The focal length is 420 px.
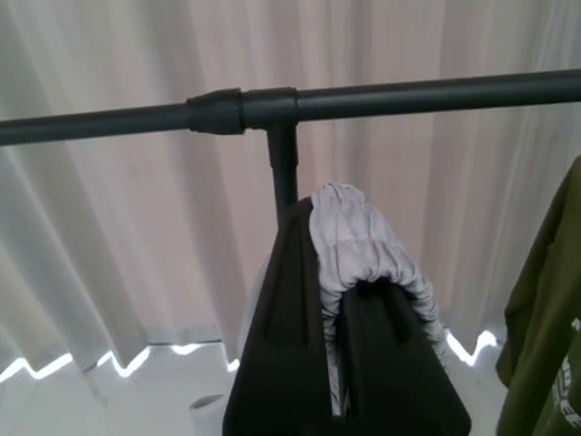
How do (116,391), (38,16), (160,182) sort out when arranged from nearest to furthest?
(38,16) < (160,182) < (116,391)

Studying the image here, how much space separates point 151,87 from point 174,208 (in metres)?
0.327

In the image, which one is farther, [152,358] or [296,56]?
[152,358]

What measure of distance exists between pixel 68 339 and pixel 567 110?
1.548 meters

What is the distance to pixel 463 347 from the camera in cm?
141.4

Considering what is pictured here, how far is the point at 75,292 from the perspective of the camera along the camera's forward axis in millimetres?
1291

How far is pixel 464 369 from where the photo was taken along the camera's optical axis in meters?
1.362

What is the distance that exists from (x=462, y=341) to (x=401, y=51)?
0.965 metres

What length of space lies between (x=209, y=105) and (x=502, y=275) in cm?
124.8

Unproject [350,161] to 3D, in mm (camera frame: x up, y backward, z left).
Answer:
(140, -1080, -145)

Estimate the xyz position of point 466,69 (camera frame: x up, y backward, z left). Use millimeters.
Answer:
(328, -956, -385)

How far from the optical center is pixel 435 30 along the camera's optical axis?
3.022 feet

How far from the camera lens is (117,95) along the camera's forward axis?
985mm

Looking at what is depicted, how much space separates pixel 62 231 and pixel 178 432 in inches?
26.64

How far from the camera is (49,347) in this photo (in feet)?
4.569

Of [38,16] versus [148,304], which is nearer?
[38,16]

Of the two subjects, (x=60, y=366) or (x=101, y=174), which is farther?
(x=60, y=366)

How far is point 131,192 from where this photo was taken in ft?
3.719

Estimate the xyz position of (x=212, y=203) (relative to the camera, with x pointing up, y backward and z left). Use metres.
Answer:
(0.039, -1.156, 0.221)

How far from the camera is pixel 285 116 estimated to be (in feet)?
0.985

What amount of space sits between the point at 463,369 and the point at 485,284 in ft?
0.944

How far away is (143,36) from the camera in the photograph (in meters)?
0.901

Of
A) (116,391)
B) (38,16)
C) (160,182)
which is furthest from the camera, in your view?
(116,391)
